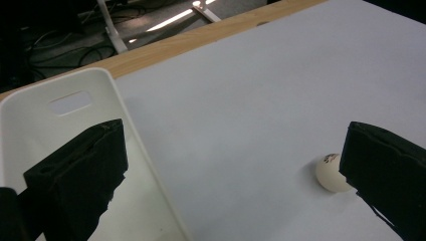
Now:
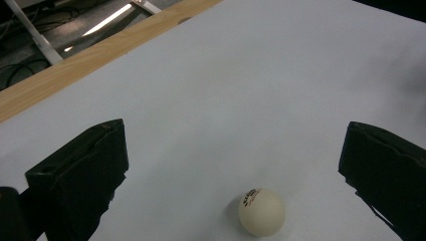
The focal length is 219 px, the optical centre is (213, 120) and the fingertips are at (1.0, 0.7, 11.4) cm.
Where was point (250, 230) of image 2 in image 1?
[326, 186]
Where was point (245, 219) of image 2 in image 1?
[323, 174]
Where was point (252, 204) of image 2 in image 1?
[332, 161]
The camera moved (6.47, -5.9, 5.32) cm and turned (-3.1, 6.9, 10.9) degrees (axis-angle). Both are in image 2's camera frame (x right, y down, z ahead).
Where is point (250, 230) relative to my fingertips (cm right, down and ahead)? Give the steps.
Match in image 1: (326, 186)
Lens distortion: small
Without the rotation = (326, 186) rotated by (3.1, -6.9, -10.9) degrees = (302, 152)
Shift in y = 152 - 230 = -78 px
Pixels from centre = 152 - 120 = 32 px
Depth = (focal length * move down - pixels from centre * move ahead) / shift = (219 * (-5.9) - 32 * 5.32) / (-78) = (-1292.1 - 170.24) / (-78) = -1462.34 / (-78) = 18.7 cm
Right of the camera = (x - centre x) * depth / focal length = (250 - 213) * 18.7 / 219 = 3.2 cm
Down from the camera = (y - centre y) * depth / focal length = (230 - 120) * 18.7 / 219 = 9.4 cm
From the fingertips = (right, down, depth) - fingertips = (3.2, 9.4, 18.7) - (1.0, 0.7, 11.4) = (2.2, 8.7, 7.3) cm
Would the fingertips close on that exact spot? no
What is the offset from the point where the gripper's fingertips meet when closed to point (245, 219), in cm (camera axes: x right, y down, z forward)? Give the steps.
Match in image 1: (323, 174)
Lens distortion: small
Without the rotation = (323, 174) rotated by (3.1, -6.9, -10.9) degrees = (297, 141)
Shift in y = 141 - 219 = -78 px
Pixels from centre = 141 - 120 = 21 px
Depth = (focal length * move down - pixels from centre * move ahead) / shift = (219 * (-5.9) - 21 * 5.32) / (-78) = (-1292.1 - 111.72) / (-78) = -1403.82 / (-78) = 18.0 cm
Right of the camera = (x - centre x) * depth / focal length = (245 - 213) * 18.0 / 219 = 2.6 cm
Down from the camera = (y - centre y) * depth / focal length = (219 - 120) * 18.0 / 219 = 8.1 cm
From the fingertips = (right, down, depth) - fingertips = (2.6, 8.1, 18.0) - (1.0, 0.7, 11.4) = (1.6, 7.4, 6.6) cm
Would the fingertips close on that exact spot? no
